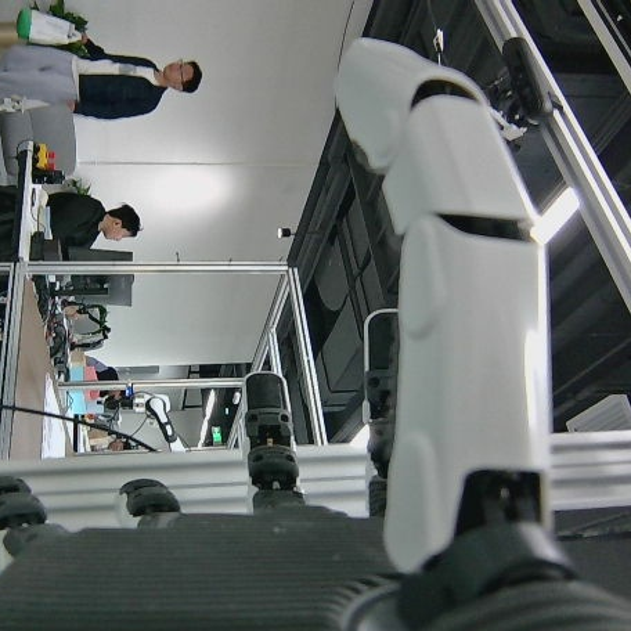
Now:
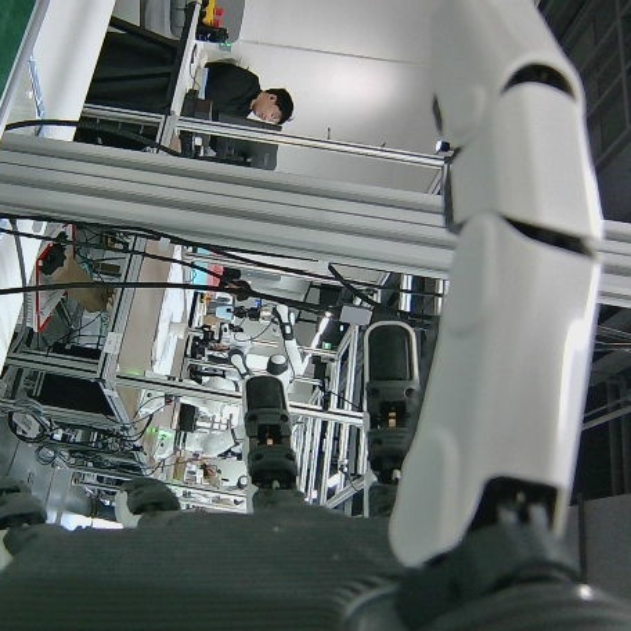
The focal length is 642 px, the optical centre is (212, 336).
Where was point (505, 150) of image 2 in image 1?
moved
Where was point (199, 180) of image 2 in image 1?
[50, 480]
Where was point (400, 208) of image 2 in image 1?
hidden
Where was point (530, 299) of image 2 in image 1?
moved
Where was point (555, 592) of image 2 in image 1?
on the gripper
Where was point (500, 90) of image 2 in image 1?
moved
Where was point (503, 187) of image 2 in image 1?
moved
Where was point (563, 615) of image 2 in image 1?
on the gripper
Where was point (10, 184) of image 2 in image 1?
out of view
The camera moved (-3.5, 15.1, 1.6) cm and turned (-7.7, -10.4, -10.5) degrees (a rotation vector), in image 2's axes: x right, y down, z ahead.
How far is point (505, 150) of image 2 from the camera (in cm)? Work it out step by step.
Same point in image 1: it moved, so can't triangulate
Depth by eye ≈ 8.8 cm
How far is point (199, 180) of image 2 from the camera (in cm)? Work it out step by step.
Same point in image 1: (50, 480)
Lens distortion: small
Corrected for the turn = (50, 480) rotated by (7.7, 10.4, 10.5) degrees = (157, 369)
Parallax in y = 369 - 180 = 189 px
Pixels from centre = 369 - 336 = 33 px
Depth = (focal length · move down - pixels from centre · move ahead) / parallax = (642 · 15.1 - 33 · 1.6) / 189 = (9694.2 - 52.8) / 189 = 9641.4 / 189 = 51.0 cm
